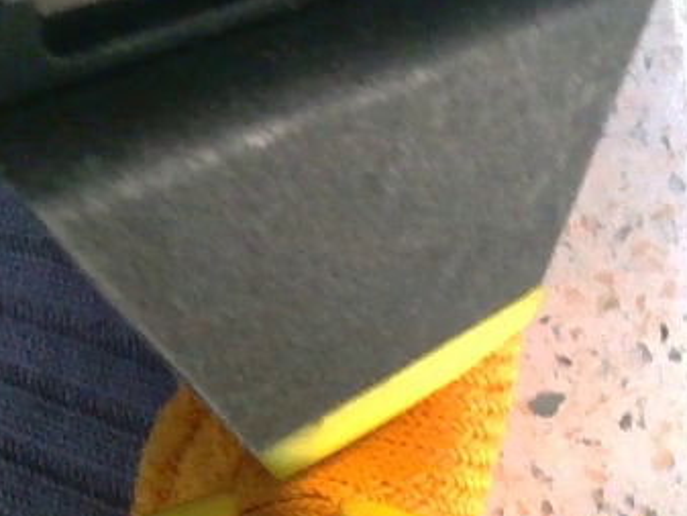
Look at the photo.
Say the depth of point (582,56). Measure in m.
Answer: 0.069 meters.
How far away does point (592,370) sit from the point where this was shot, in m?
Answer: 0.119 meters.
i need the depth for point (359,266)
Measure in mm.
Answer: 64 millimeters.
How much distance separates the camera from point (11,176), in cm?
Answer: 4.4 centimeters.
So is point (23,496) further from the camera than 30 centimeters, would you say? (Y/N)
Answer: N.
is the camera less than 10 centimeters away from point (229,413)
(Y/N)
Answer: Y.
